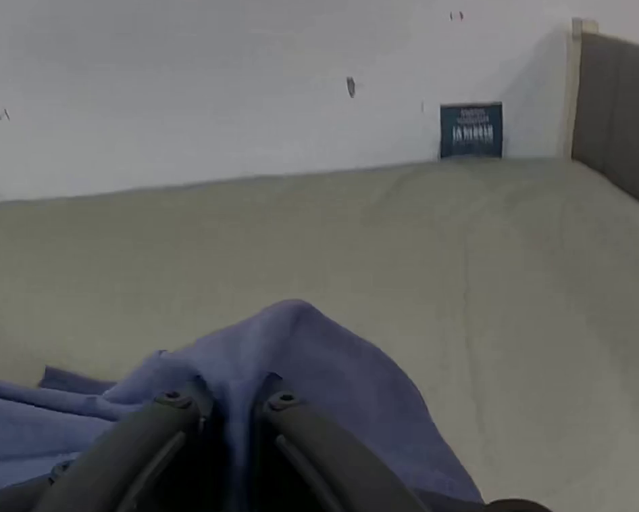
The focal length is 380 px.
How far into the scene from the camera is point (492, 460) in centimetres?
31.8

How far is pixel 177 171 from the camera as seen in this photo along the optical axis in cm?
92.2

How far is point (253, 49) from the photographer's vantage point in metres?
0.766

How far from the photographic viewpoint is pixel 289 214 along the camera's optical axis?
0.722 meters

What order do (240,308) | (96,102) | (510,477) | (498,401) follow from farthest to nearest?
(96,102)
(240,308)
(498,401)
(510,477)

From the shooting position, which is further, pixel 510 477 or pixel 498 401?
pixel 498 401

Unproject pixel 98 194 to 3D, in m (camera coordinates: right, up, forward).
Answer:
(-0.578, 0.154, 0.883)

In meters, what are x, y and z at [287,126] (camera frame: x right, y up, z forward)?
(-0.071, 0.307, 0.879)

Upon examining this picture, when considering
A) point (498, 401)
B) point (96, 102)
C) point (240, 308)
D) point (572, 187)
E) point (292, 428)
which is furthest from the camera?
point (96, 102)

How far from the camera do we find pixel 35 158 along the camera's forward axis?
2.826 ft

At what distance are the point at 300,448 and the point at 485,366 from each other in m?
0.392

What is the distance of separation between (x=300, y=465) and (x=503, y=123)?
102.9cm

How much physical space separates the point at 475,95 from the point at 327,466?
980mm

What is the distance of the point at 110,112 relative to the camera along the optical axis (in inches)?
32.07

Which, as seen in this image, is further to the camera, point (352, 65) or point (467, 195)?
point (352, 65)

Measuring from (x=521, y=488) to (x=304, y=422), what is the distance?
335mm

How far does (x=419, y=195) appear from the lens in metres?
0.740

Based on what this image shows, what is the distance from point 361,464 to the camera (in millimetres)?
69

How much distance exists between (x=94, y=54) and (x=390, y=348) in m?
0.897

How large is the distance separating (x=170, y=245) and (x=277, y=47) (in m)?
0.499

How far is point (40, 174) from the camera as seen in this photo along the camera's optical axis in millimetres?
892

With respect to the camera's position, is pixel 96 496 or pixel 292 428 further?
pixel 292 428

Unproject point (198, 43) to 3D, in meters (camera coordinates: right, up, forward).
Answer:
(-0.259, 0.478, 0.744)
